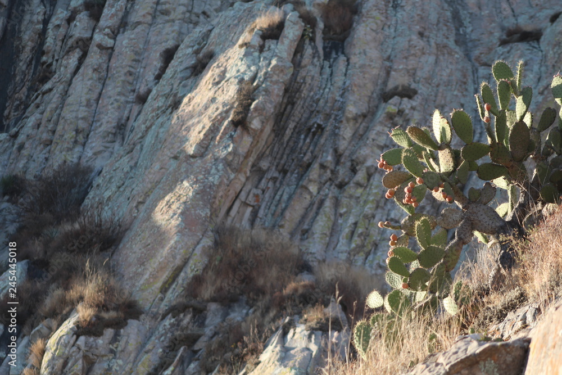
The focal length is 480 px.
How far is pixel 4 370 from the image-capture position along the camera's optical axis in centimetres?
877

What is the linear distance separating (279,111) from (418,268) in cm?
803

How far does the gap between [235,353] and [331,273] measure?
2.26m

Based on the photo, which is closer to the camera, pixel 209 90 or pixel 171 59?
pixel 209 90

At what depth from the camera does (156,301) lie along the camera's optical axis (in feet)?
30.5

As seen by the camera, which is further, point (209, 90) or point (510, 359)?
point (209, 90)

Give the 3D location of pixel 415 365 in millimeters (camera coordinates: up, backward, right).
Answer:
(-1458, -3957, 1097)

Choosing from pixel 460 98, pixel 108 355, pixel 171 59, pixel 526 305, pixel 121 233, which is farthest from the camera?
pixel 171 59

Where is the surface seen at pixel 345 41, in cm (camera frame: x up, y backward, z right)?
(427, -1418, 190)

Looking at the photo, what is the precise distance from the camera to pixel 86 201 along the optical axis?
1312cm

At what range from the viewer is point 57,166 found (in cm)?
1506

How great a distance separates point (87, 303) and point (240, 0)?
12.0m

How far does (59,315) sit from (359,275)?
5.72 m

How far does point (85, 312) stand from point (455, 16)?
1332 centimetres

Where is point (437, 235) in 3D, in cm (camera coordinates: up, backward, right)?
(-52, -523, 169)

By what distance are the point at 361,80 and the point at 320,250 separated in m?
5.03

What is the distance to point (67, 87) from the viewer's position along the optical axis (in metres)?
17.4

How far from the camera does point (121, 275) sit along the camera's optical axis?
9914 mm

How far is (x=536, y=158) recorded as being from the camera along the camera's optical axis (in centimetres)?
564

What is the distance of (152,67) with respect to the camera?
17.0 m

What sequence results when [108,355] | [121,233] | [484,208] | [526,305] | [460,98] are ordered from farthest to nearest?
[460,98], [121,233], [108,355], [484,208], [526,305]

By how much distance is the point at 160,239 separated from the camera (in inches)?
396

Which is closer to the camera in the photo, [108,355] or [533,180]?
[533,180]
